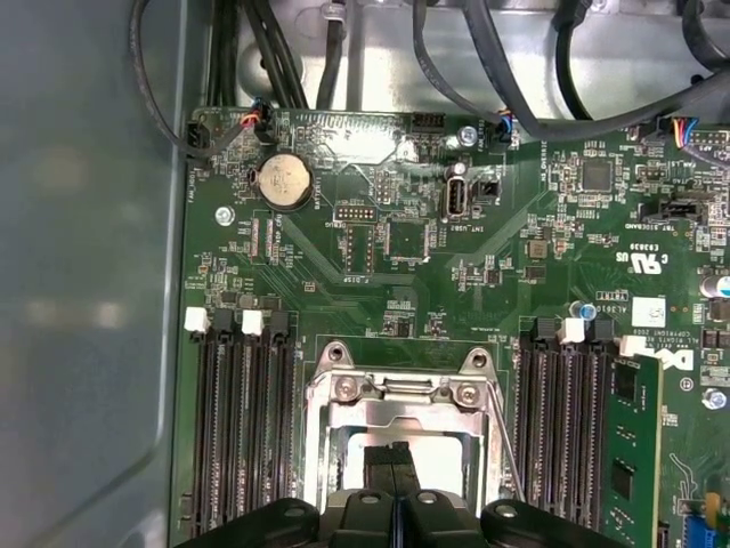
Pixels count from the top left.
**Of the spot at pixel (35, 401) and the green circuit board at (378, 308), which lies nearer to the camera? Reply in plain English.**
Of the spot at pixel (35, 401) and the green circuit board at (378, 308), the one in front from the camera's view is the spot at pixel (35, 401).

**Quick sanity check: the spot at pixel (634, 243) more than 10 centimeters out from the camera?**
yes

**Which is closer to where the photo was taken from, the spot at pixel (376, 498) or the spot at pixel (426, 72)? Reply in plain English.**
In the depth comparison of the spot at pixel (376, 498) and the spot at pixel (426, 72), the closer one is the spot at pixel (376, 498).

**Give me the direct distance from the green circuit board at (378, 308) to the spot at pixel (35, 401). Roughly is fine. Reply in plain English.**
Between the green circuit board at (378, 308) and the spot at pixel (35, 401), the distance is 11 centimeters.

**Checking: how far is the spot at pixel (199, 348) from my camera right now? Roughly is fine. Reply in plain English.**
The camera's distance to the spot at pixel (199, 348) comes out to 17 centimeters.

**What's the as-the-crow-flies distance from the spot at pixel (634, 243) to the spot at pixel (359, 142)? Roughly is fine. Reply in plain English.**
The spot at pixel (359, 142) lies at a distance from the spot at pixel (634, 243) of about 12 centimeters.

